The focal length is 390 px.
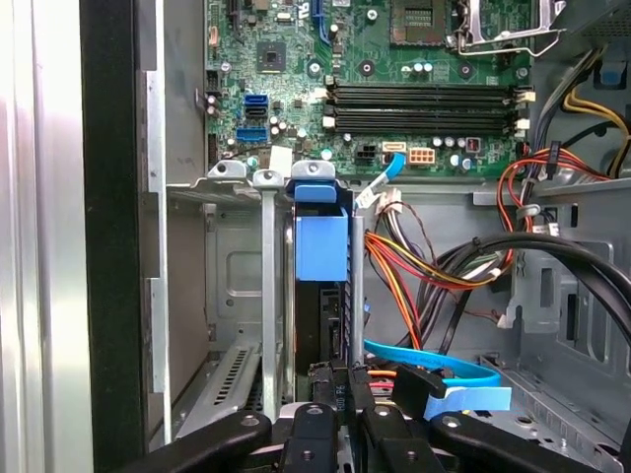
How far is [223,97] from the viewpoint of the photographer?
28.8cm

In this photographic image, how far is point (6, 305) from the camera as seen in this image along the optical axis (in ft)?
1.01

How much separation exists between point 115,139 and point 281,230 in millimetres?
71

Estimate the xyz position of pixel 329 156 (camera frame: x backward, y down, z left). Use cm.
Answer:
(-28.8, -6.3, -1.1)

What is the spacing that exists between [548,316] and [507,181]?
0.345ft

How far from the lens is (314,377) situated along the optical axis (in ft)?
0.48

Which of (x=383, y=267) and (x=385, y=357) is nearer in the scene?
(x=385, y=357)

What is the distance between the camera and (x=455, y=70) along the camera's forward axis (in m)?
0.29

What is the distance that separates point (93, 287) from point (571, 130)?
347mm

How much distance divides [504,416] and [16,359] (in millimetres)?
364

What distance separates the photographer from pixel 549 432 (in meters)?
0.21

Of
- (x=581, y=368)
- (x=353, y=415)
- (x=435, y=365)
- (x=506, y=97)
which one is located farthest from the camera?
(x=506, y=97)

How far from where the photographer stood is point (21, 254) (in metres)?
0.31

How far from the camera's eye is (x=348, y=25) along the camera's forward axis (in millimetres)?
289

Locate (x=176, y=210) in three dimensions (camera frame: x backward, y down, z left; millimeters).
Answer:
(-235, -19, 83)

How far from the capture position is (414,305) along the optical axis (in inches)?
10.18

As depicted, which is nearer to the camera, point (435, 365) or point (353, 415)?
point (353, 415)

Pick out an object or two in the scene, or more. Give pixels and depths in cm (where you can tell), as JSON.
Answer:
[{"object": "flat blue data cable", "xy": [434, 378]}, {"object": "disk", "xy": [322, 286], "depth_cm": 16.2}]
